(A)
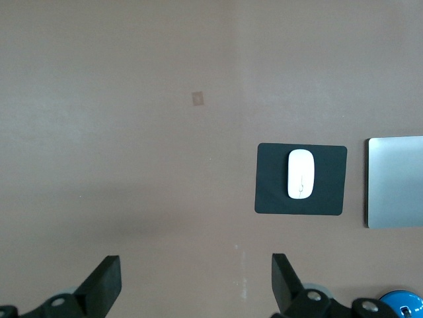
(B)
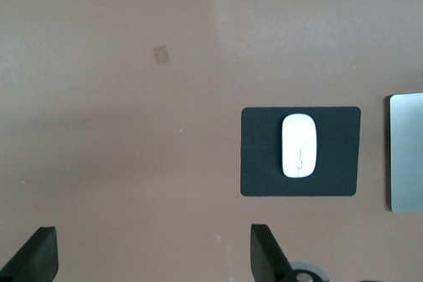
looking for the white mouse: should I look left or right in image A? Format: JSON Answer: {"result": "right"}
